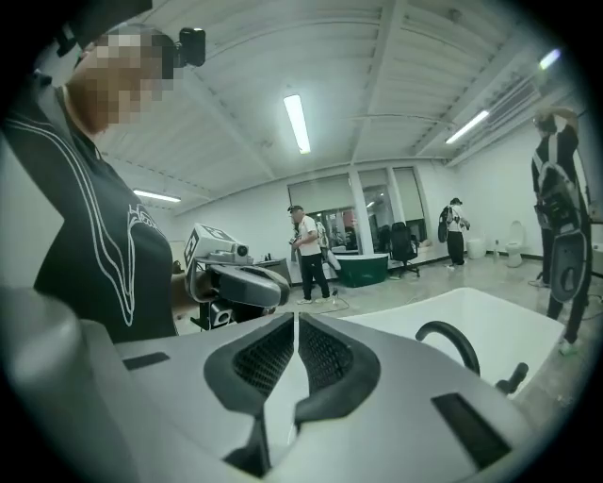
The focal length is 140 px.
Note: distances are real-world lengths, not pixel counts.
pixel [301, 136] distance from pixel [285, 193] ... 1737mm
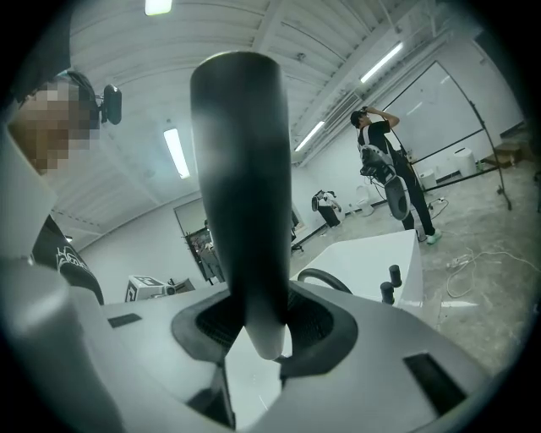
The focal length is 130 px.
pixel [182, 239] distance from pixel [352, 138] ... 5290mm
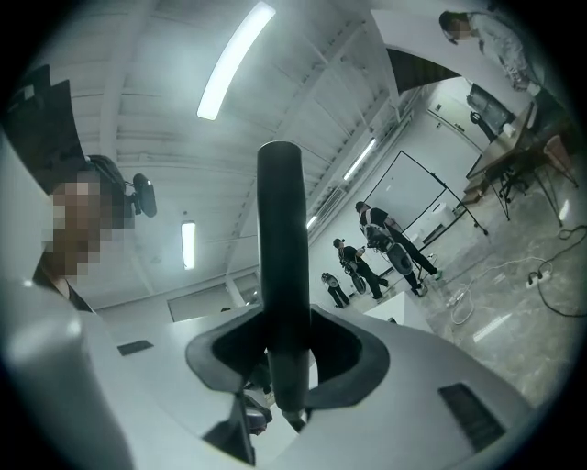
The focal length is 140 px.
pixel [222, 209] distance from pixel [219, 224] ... 329mm
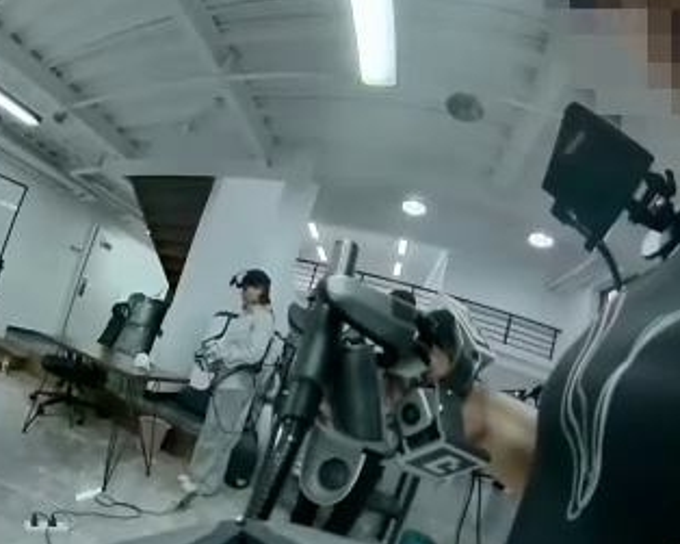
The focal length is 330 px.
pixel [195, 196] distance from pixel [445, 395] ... 3808mm
